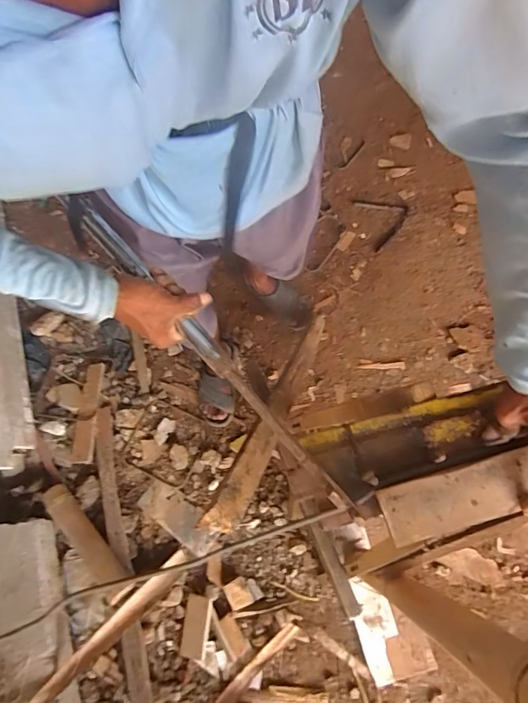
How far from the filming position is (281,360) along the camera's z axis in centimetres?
136.9

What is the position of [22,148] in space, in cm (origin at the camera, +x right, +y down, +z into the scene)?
(-15.9, -13.4, 28.0)

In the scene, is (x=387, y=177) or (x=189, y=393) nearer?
(x=189, y=393)

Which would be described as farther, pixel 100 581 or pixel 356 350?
pixel 356 350

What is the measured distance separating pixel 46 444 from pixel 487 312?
4.708 feet

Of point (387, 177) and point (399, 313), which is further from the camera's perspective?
point (387, 177)

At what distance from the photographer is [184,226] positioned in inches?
24.08

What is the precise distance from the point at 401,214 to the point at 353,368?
0.602 m

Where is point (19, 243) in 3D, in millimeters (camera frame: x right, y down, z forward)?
(-254, -112, 441)

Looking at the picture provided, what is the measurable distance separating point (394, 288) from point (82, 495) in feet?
3.837

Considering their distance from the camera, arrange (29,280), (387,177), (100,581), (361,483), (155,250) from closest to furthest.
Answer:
(29,280) < (361,483) < (155,250) < (100,581) < (387,177)

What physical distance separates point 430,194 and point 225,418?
1.097 m

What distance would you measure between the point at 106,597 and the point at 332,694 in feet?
2.060

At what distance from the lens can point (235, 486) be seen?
2.508ft

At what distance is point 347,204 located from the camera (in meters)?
1.554

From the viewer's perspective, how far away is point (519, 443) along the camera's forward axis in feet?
1.565

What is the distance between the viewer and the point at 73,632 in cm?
110.2

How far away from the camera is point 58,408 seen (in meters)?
1.347

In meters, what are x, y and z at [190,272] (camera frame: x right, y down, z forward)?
(-0.128, -0.137, 0.737)

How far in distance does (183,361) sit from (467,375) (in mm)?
903

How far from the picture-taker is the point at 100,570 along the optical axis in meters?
1.127

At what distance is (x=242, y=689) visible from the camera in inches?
41.69

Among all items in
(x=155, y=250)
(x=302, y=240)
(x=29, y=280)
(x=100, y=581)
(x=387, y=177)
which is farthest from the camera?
(x=387, y=177)
